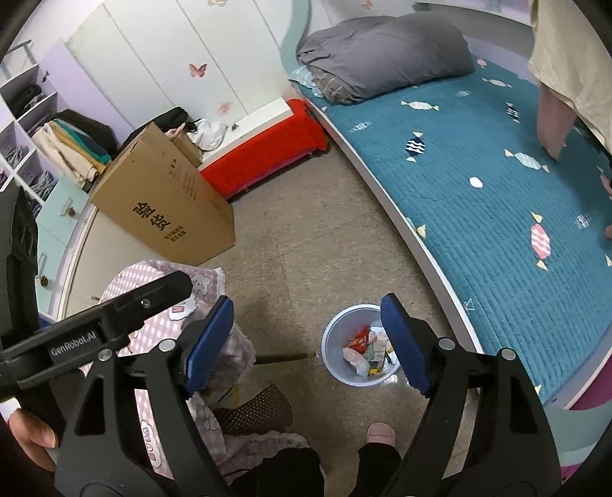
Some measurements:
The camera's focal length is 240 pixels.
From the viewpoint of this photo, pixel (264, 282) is 1.17 metres away.
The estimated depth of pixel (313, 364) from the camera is 0.86 metres.
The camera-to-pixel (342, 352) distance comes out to 0.75 metres.
